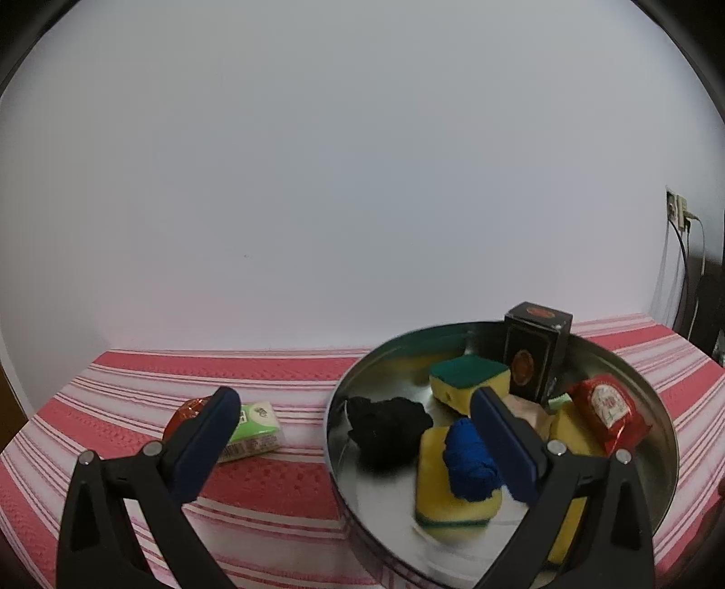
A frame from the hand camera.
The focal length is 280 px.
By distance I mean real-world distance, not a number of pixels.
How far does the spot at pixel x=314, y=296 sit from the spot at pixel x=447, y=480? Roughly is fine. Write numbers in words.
Twenty-eight centimetres.
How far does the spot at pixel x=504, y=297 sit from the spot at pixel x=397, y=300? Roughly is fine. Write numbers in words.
Sixteen centimetres.
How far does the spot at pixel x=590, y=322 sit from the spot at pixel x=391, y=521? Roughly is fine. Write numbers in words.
Fifty-one centimetres.
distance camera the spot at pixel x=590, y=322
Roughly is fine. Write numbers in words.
Forty centimetres.
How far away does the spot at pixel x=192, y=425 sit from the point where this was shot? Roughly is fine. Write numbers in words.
Seven centimetres.
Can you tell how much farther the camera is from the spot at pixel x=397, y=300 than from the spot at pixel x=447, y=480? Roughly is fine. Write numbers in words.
Twenty-three centimetres.
